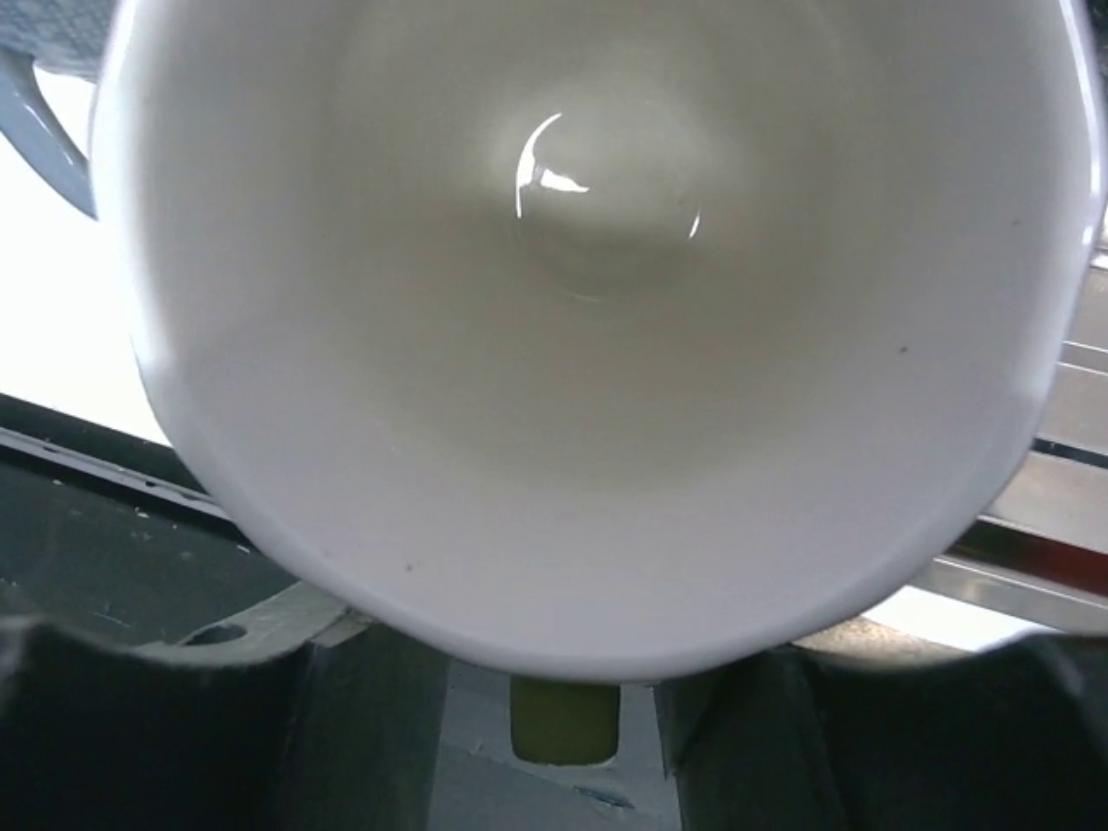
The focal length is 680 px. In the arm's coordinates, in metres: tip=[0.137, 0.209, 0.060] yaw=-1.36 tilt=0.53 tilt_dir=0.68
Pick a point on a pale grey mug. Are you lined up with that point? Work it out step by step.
Pale grey mug: at (56, 35)
Where the gripper would land: (592, 423)
Gap right in the picture ≈ -0.085 m
Gap up in the picture ≈ 0.091 m
Picture right, in the arm's axes = (cos(yaw), sin(yaw)) = (cos(-1.36), sin(-1.36)) = (0.209, -0.978)
Picture up, in the arm's axes = (-sin(yaw), cos(yaw)) = (0.978, 0.209)
Move = gap right · picture right + gap up · picture up = -0.085 · (0.209, -0.978) + 0.091 · (0.978, 0.209) = (0.071, 0.102) m
Goal = tip + move = (0.137, 0.209) + (0.071, 0.102) = (0.208, 0.311) m
Distance to move = √(0.071² + 0.102²) = 0.124 m
Lined up (within 0.02 m)? 0.124 ≥ 0.02, so no
